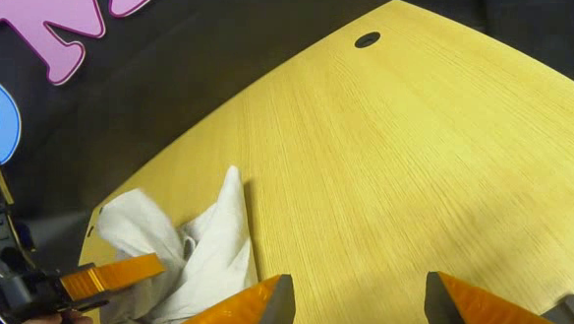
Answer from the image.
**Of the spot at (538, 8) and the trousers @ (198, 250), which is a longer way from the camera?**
the spot at (538, 8)

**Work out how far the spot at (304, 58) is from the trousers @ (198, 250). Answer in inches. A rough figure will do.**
21 inches

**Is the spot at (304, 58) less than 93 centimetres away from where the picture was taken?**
yes

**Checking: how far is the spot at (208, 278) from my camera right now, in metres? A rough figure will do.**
0.35 metres

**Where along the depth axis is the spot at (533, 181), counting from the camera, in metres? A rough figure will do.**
0.22 metres

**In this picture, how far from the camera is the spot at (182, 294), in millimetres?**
363 millimetres

